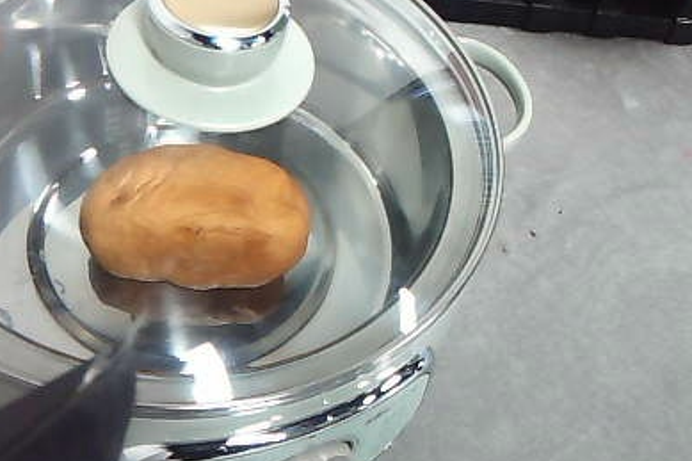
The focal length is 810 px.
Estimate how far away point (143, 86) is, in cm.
27.2
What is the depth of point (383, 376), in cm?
28.2
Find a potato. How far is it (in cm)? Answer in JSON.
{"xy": [198, 216], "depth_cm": 32.9}
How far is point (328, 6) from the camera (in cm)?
39.1
